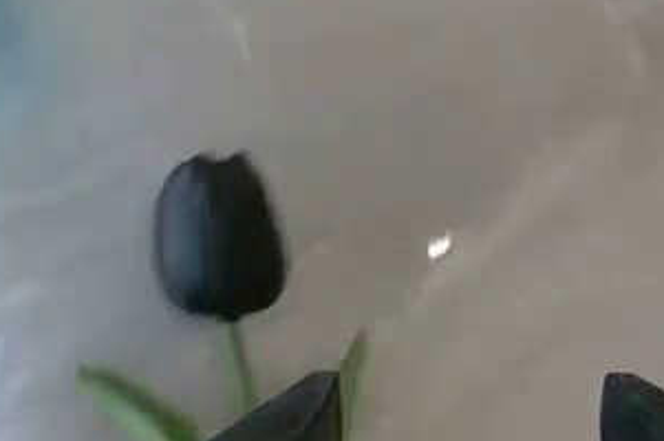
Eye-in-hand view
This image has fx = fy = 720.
Moving the near-black tulip at pixel (x=221, y=261) the least distance sideways to touch a side border, which border, left or right, would it touch?
a. left b. right
=> a
Scanning upward from the bottom edge of the image, which of the stem at pixel (x=245, y=386) or the near-black tulip at pixel (x=221, y=261) do you hit last?
a. the near-black tulip b. the stem
=> a
If the goal is to get the near-black tulip at pixel (x=221, y=261) nearer the photo's vertical midline, should I tap its left or right side?
a. left b. right
=> a
